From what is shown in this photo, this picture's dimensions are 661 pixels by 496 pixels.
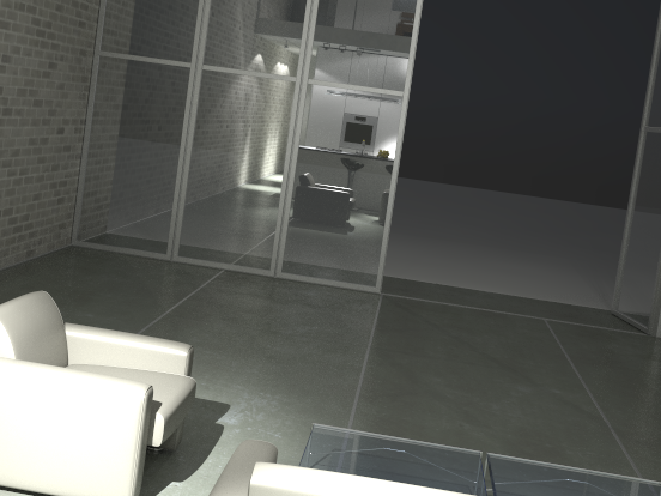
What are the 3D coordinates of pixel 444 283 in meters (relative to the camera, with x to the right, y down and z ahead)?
(1.29, 0.39, 12.07)

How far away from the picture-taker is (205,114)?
10.7m

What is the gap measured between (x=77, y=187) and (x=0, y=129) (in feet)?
7.46

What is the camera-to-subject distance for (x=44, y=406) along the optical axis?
438 cm

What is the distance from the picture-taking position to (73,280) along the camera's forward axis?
915 centimetres

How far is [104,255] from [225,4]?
9.21ft

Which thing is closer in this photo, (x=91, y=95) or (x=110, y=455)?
(x=110, y=455)

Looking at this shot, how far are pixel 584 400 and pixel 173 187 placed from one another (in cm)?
499

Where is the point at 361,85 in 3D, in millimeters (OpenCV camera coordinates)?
(303, -1617, 10520)

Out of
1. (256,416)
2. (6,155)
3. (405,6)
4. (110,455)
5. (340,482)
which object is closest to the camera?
(340,482)

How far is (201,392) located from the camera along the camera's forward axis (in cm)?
637

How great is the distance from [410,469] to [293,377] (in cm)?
235

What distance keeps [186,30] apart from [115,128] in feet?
4.08

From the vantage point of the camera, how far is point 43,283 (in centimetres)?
886

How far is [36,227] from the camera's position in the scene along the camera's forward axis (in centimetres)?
988

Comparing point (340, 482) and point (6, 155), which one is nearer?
point (340, 482)

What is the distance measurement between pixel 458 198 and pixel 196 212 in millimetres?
16307

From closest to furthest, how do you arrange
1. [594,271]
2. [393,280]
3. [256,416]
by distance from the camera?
[256,416] → [393,280] → [594,271]

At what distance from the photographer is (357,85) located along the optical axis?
10.5m

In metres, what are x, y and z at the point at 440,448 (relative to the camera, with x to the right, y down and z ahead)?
(0.51, 0.94, 5.09)

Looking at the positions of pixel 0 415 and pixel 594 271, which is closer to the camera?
pixel 0 415

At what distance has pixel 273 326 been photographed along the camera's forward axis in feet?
27.8

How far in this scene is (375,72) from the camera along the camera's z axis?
34.4ft
